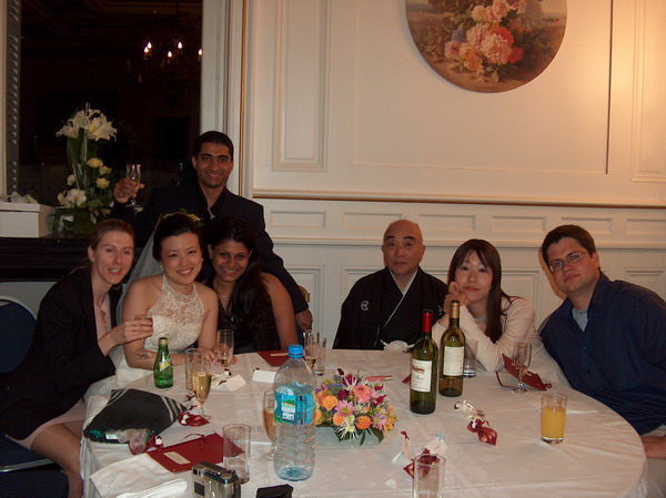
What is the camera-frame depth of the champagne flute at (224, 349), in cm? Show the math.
Opposite edges: (225, 329), (224, 369)
Actual span parallel to the image plane: about 13.3 cm
Span in the image = sqrt((225 - 224)^2 + (369 - 329)^2) = 40 px
Focal length: about 710 px
Depth = focal length * actual span / span in the image = 710 * 13.3 / 40 = 236.1 cm
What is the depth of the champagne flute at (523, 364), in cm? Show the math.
Opposite edges: (523, 342), (518, 392)
Actual span parallel to the image plane: about 16.5 cm
Span in the image = sqrt((523 - 518)^2 + (392 - 342)^2) = 50 px
Depth = focal length * actual span / span in the image = 710 * 16.5 / 50 = 234.3 cm
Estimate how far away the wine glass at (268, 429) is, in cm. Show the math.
Opposite edges: (268, 390), (268, 458)
Actual span parallel to the image plane: about 16.5 cm
Span in the image = 458 - 390 = 68 px
Depth = focal length * actual span / span in the image = 710 * 16.5 / 68 = 172.3 cm
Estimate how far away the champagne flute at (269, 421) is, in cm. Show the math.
Opposite edges: (268, 390), (269, 459)
Actual span parallel to the image plane: about 16.7 cm
Span in the image = sqrt((269 - 268)^2 + (459 - 390)^2) = 69 px
Depth = focal length * actual span / span in the image = 710 * 16.7 / 69 = 171.8 cm
